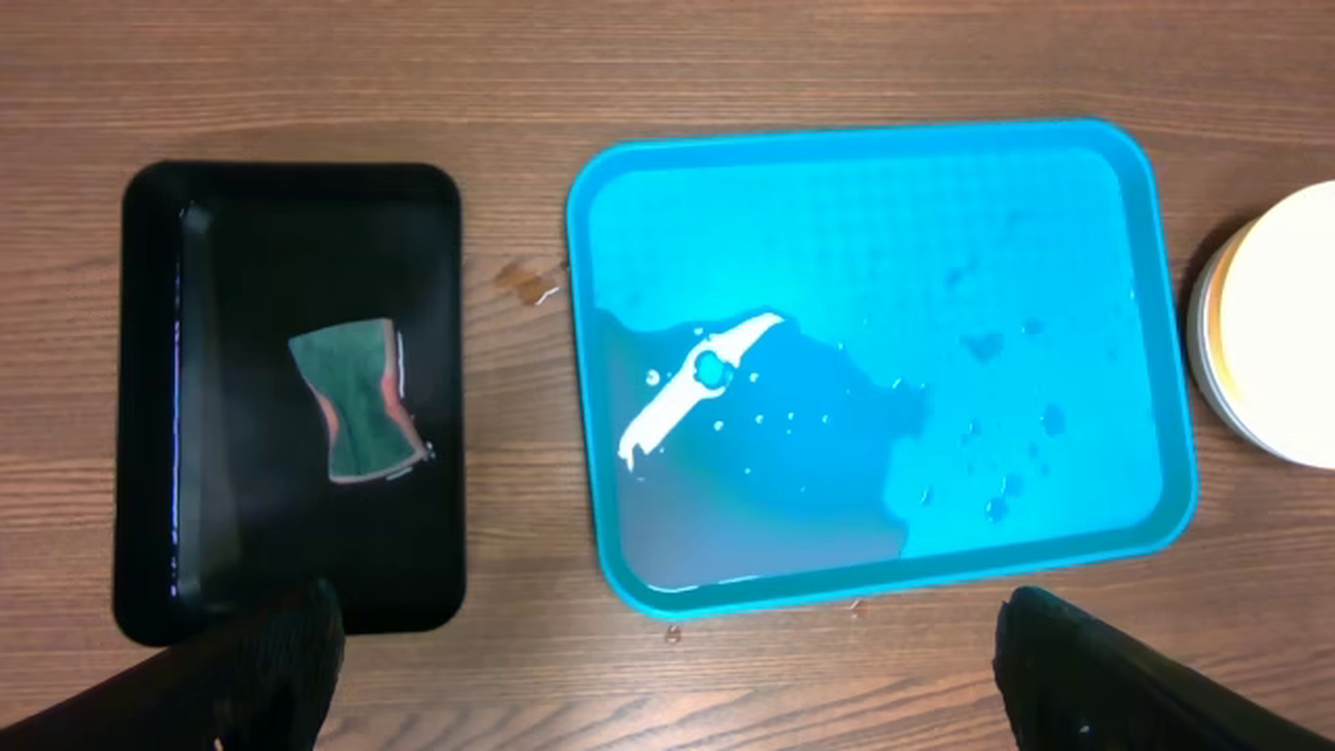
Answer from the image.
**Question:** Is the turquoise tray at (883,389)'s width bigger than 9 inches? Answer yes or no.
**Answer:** yes

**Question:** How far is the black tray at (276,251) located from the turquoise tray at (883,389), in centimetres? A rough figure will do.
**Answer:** around 40 centimetres

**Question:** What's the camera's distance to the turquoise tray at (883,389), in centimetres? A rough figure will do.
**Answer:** around 46 centimetres

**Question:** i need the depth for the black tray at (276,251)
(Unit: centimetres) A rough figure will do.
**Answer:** around 42 centimetres

